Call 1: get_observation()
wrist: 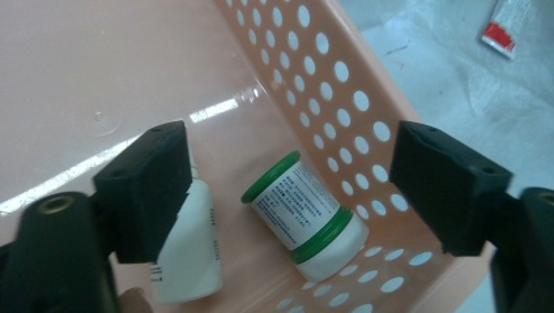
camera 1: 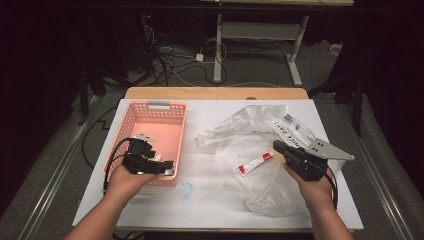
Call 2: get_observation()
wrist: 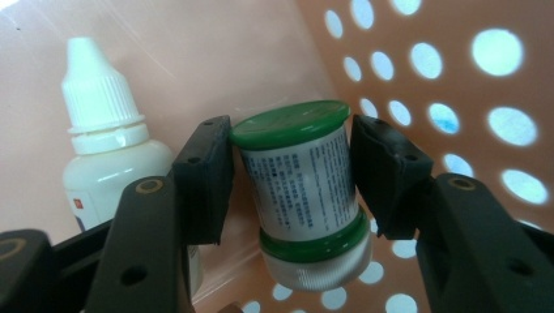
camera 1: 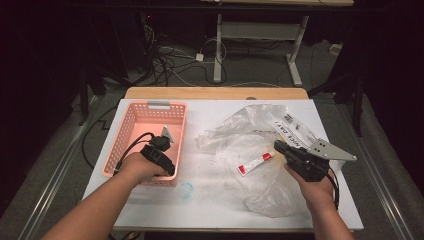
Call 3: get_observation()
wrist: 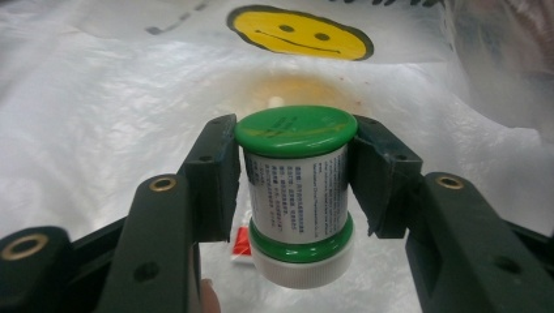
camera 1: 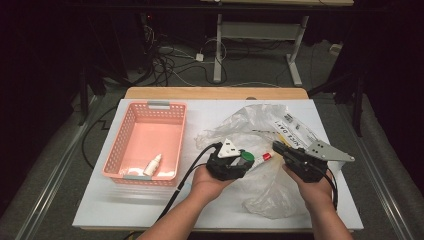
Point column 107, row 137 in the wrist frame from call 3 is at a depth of 207 mm.
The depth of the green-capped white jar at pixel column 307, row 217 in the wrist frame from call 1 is 129 mm.
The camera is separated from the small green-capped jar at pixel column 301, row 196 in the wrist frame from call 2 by 80 mm.
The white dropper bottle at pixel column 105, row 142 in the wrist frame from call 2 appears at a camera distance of 76 mm.
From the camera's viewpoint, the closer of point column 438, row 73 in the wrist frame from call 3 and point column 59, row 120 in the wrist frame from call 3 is point column 59, row 120 in the wrist frame from call 3.
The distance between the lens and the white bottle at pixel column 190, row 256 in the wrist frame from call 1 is 123 mm.
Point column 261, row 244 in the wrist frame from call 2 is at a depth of 92 mm.
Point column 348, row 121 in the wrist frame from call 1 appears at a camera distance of 129 mm.
